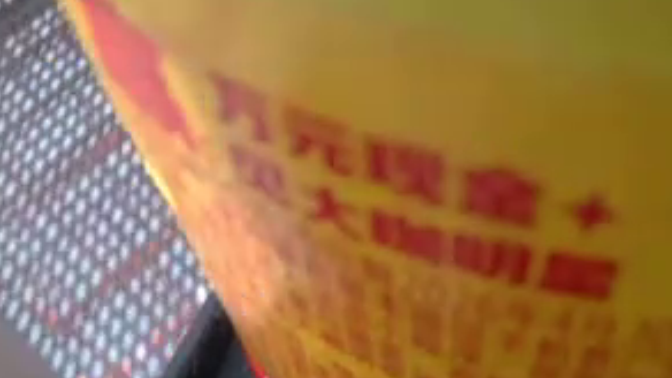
Prompt: What distance separates the spot at pixel (107, 335) from the spot at pixel (14, 86)? Use mm.
Response: roughly 181mm

Prompt: From the camera's point of view, is the spot at pixel (107, 335) or the spot at pixel (54, 40) farther away?
Response: the spot at pixel (54, 40)

Prompt: Looking at this photo, is the spot at pixel (74, 349) or the spot at pixel (88, 104) farther from where the picture was taken?
Response: the spot at pixel (88, 104)

Prompt: In this picture, how far from the camera is the spot at pixel (143, 222)? Use mm.
Response: roughly 468mm

Prompt: Between the spot at pixel (54, 40) and the spot at pixel (37, 247), what's the distance? Use mm.
Response: roughly 142mm

Prompt: What is the distance between the camera and the spot at pixel (37, 247)? Use mm.
Response: roughly 466mm

